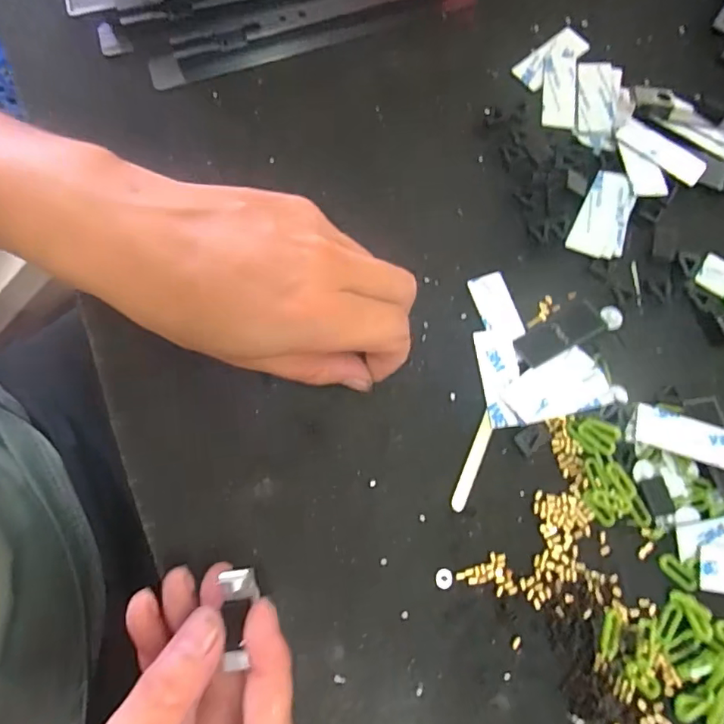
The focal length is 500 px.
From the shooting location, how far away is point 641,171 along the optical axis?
0.285 m

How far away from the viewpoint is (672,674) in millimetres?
230

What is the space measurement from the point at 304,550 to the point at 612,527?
0.152m

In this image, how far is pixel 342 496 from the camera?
0.252 meters

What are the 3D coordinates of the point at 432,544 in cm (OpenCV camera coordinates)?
(3.5, 8.9, 24.6)

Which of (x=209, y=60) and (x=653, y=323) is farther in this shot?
(x=209, y=60)

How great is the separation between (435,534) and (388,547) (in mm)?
24

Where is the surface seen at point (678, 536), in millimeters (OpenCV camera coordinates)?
(153, 84, 243)

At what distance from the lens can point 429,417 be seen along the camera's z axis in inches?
10.24

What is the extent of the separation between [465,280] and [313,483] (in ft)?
0.453

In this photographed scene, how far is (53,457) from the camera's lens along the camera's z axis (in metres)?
0.358

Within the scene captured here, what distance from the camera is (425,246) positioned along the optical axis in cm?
28.7

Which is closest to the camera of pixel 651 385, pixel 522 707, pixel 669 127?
pixel 522 707

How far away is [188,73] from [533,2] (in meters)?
0.226

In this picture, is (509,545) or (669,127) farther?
(669,127)

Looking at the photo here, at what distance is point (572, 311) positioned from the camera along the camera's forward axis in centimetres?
27.4

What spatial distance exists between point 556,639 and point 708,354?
0.552 ft

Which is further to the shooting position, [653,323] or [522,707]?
[653,323]

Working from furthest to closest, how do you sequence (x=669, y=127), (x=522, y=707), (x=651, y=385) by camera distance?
(x=669, y=127) → (x=651, y=385) → (x=522, y=707)

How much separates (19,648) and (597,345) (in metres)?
0.358

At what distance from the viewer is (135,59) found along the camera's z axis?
0.314 metres

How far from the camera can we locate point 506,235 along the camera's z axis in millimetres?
288

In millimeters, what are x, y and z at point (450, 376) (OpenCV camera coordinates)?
(47, 7, 268)
